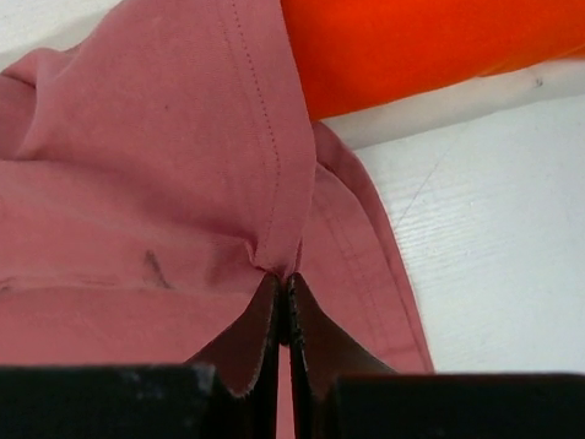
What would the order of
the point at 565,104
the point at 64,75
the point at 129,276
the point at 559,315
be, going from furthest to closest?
1. the point at 559,315
2. the point at 565,104
3. the point at 129,276
4. the point at 64,75

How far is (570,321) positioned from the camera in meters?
0.27

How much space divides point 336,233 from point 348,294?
36mm

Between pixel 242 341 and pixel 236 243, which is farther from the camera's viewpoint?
pixel 236 243

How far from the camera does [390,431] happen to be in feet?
0.10

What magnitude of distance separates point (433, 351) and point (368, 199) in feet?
0.32

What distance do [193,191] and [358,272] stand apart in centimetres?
11.7

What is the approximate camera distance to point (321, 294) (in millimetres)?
258

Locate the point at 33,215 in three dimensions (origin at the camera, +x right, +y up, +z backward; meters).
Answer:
(-0.105, 0.002, -0.194)

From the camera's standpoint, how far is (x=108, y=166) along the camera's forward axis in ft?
0.57

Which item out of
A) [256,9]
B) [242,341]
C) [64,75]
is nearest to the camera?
[242,341]

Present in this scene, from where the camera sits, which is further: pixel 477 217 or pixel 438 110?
pixel 477 217

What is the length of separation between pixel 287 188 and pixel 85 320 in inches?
6.58

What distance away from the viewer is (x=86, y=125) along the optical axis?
0.551 ft

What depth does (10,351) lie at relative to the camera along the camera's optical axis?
0.873ft

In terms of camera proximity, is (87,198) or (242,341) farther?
(87,198)

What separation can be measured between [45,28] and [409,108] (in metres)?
0.17

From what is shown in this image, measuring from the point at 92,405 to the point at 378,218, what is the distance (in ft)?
0.73

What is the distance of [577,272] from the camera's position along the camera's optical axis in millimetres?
259

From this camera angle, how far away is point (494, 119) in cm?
23.8

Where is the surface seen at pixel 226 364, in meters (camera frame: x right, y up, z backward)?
(-0.011, -0.024, -0.081)

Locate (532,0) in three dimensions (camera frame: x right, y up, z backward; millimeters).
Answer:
(84, 76, -166)

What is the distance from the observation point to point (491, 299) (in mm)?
262
